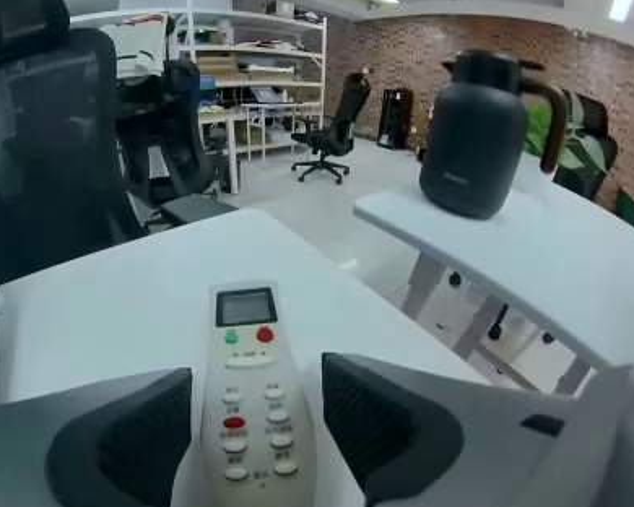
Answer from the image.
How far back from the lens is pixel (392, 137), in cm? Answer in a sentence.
In camera coordinates, pixel (392, 137) has a depth of 432.4 centimetres.
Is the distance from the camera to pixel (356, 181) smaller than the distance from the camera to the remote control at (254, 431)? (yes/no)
No.
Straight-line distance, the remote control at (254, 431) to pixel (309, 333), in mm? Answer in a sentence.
Taking depth into account, the remote control at (254, 431) and pixel (309, 333) are 72 millimetres apart.
